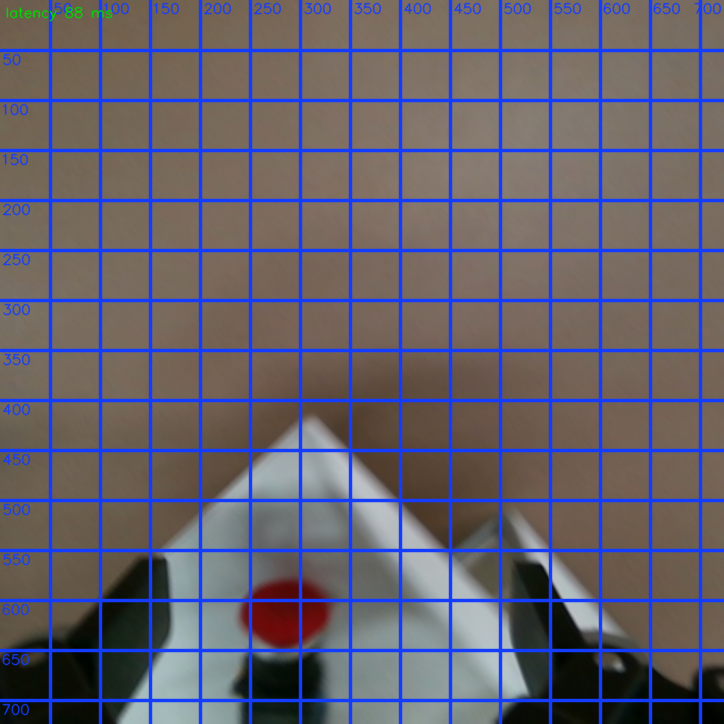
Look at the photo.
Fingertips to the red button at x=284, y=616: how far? About 10.5 centimeters
